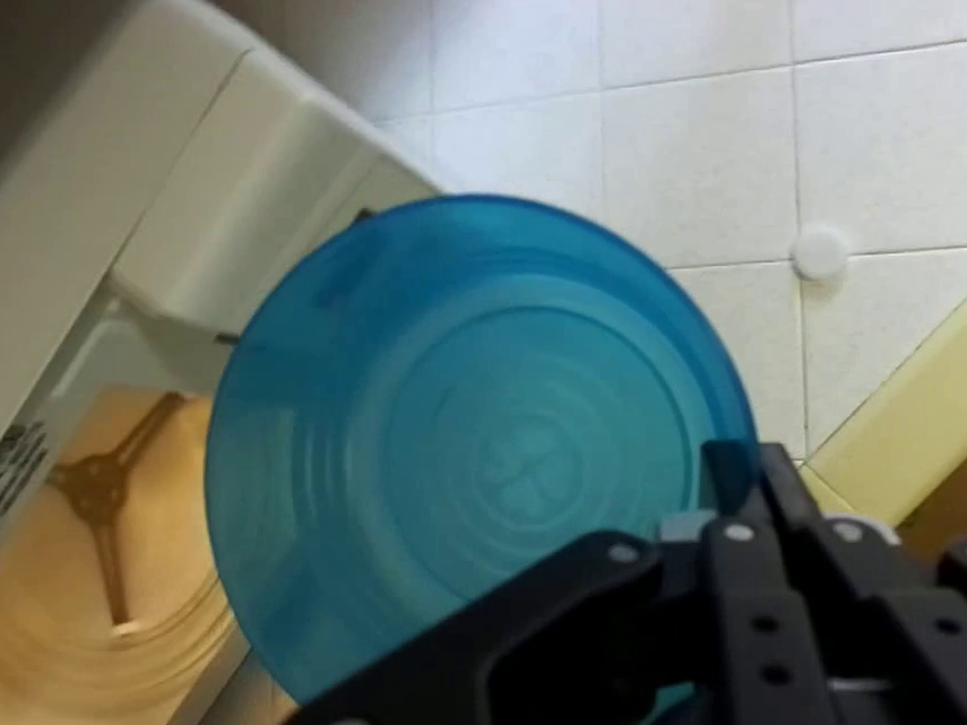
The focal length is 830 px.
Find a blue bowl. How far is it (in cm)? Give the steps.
Pixel: (478, 388)
Opposite edges: (208, 521), (683, 293)
Apparent size = √((683 − 208)² + (521 − 293)²) = 527 px
Actual size ≈ 10.7 cm
Distance from the camera = focal length × actual size ÷ apparent size = 830 × 10.7 ÷ 527 = 16.9 cm
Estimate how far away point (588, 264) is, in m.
0.165
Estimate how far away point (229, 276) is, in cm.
24.7
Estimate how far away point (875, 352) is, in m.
0.437
